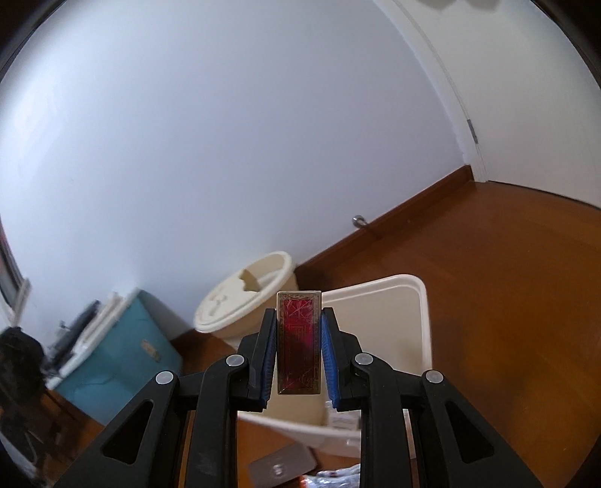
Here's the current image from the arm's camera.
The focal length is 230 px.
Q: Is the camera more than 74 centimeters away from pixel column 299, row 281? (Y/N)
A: Y.
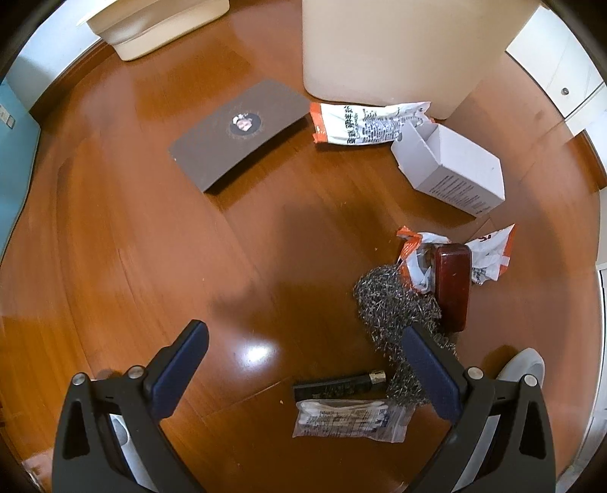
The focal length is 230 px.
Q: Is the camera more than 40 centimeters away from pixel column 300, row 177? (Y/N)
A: N.
